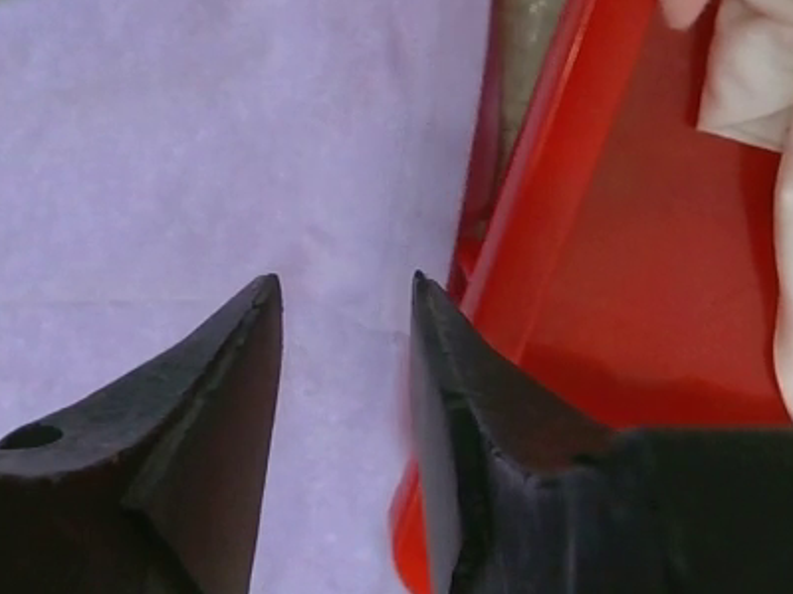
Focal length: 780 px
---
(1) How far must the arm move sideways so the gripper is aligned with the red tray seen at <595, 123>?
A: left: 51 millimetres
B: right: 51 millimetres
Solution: B: right: 51 millimetres
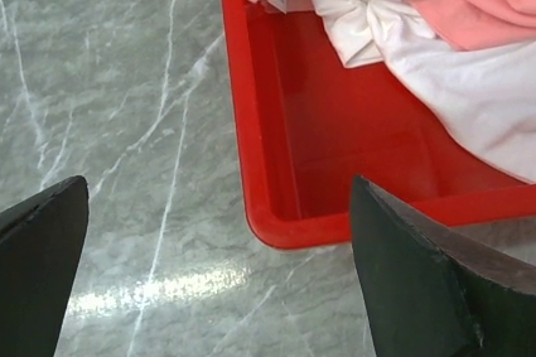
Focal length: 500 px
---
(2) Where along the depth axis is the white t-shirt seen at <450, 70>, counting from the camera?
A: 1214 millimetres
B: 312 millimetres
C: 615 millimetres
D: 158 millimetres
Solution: B: 312 millimetres
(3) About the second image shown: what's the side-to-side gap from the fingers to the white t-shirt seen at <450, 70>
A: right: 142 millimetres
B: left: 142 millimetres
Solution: A: right: 142 millimetres
